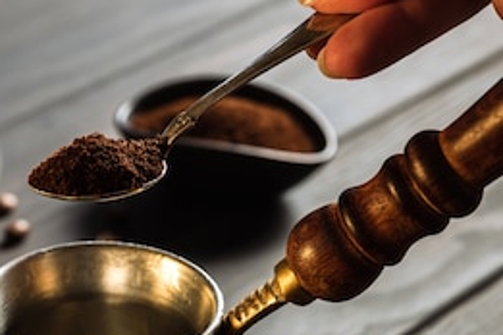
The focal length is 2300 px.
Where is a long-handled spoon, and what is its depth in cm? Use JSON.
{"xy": [191, 114], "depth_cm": 57.9}
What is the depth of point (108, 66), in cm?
87.3
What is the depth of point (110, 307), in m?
0.61
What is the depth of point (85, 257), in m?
0.60
